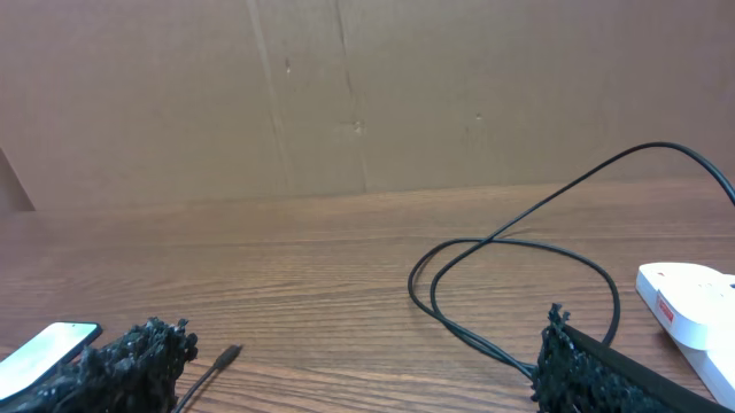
farther target (point (120, 305), point (353, 114)): point (353, 114)
Euclidean distance point (289, 138) to point (120, 305): 35.9 cm
point (566, 274) z-depth: 38.7 cm
